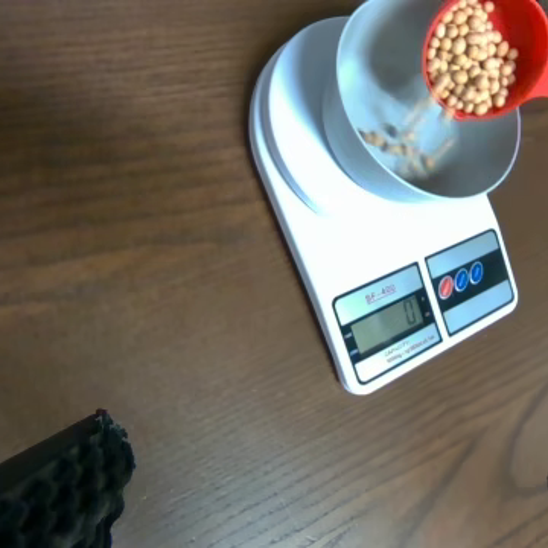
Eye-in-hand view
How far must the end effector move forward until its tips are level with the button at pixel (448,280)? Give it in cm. 22.5cm ahead.
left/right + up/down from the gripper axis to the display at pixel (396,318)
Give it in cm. It's 3.2cm to the right and 8.9cm down in the gripper's frame.
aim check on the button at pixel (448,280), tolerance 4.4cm nope
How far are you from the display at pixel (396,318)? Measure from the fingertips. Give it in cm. 21.7cm away.
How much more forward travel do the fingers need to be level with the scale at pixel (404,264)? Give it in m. 0.214m more.
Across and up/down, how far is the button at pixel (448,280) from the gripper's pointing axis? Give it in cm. To line the gripper up with the button at pixel (448,280) in its own frame, it should move 6.9cm to the right and 7.7cm down.
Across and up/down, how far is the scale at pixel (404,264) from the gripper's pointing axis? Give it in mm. To line the gripper up with the scale at pixel (404,264) in its own frame, it should move 38mm to the right and 60mm down.
